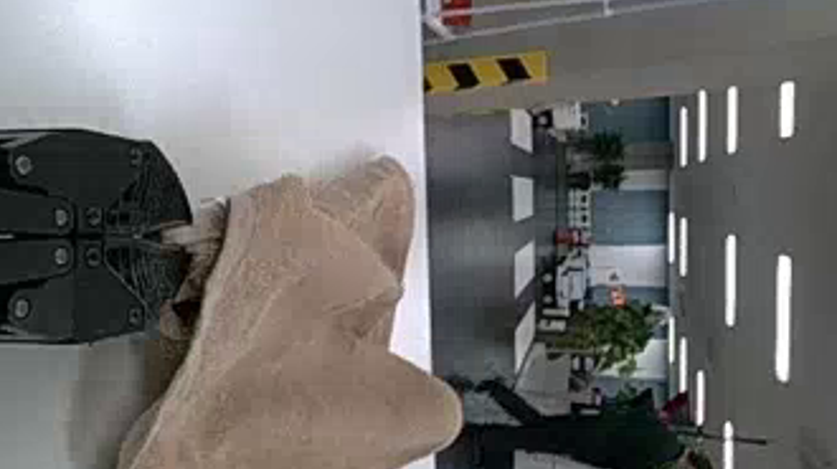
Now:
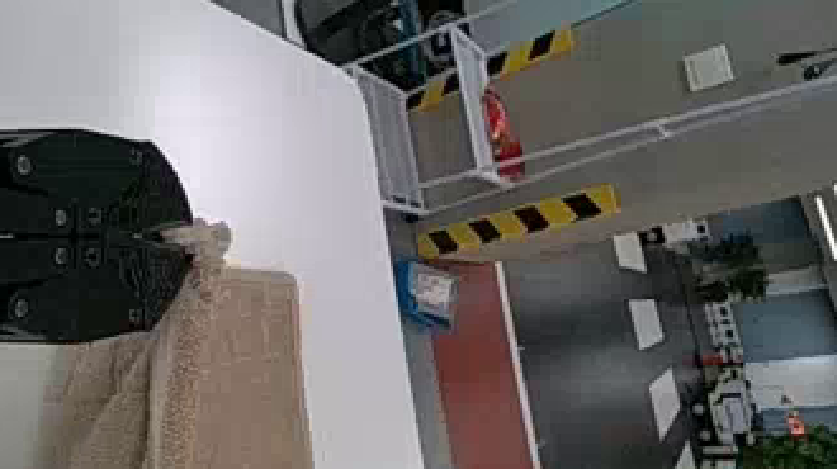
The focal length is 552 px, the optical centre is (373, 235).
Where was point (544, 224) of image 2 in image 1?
[474, 82]
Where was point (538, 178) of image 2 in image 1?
[481, 34]
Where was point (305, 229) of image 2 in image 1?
[379, 5]
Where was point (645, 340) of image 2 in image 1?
[519, 214]
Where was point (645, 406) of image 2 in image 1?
[509, 269]
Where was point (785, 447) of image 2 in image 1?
[604, 314]
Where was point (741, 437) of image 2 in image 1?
[575, 303]
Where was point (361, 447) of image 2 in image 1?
hidden
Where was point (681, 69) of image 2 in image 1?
out of view
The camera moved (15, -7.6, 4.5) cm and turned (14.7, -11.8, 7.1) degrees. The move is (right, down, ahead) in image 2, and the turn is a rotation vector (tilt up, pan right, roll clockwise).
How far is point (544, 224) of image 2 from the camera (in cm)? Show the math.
In image 1: (474, 82)
Lens distortion: small
Corrected for the turn = (474, 82) rotated by (-14.7, 11.8, -7.1) degrees = (580, 205)
Shift in x = 580 - 544 = 36 px
Pixels from centre = 580 - 373 = 207 px
Depth = (focal length * move right - pixels from centre * move ahead) / shift = (552 * 15 - 207 * 4.5) / 36 = (8280 - 931.5) / 36 = 7348.5 / 36 = 204.1 cm
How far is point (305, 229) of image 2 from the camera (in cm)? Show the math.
In image 1: (379, 5)
Lens distortion: small
Corrected for the turn = (379, 5) rotated by (-14.7, 11.8, -7.1) degrees = (472, 150)
Shift in x = 472 - 305 = 167 px
Pixels from centre = 472 - 373 = 99 px
Depth = (focal length * move right - pixels from centre * move ahead) / shift = (552 * 15 - 99 * 4.5) / 167 = (8280 - 445.5) / 167 = 7834.5 / 167 = 46.9 cm
